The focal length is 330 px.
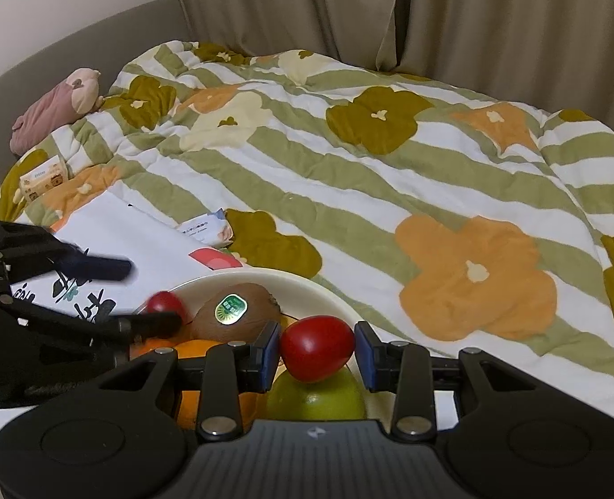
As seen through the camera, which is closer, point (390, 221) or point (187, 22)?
point (390, 221)

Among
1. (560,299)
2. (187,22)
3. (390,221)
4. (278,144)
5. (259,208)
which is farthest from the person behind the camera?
(187,22)

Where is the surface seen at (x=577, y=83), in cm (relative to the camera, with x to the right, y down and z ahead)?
(82.8, -51.3, 66.7)

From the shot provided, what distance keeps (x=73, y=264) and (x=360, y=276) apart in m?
0.382

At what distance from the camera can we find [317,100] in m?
0.836

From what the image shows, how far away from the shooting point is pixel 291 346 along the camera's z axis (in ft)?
0.427

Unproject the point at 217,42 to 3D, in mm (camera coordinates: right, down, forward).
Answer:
(-431, -990, 1328)

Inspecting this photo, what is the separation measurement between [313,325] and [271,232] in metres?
0.450

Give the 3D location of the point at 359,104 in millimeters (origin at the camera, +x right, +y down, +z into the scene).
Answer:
(136, -379, 807)

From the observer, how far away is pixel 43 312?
4.39 inches

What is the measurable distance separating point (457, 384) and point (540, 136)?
0.923 m

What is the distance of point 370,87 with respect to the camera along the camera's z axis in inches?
32.18

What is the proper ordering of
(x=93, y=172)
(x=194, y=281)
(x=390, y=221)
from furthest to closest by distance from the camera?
(x=93, y=172)
(x=390, y=221)
(x=194, y=281)

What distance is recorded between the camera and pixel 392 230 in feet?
1.705

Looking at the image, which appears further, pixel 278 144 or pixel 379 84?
pixel 379 84

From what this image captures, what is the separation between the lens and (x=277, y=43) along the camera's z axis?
3.957 ft

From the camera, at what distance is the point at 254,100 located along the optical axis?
0.868 metres

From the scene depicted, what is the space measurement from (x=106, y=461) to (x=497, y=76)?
46.58 inches

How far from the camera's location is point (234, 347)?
0.333 ft

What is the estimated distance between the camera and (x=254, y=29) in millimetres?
1218

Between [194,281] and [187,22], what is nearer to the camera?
[194,281]

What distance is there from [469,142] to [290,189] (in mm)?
376

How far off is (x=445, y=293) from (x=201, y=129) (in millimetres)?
744
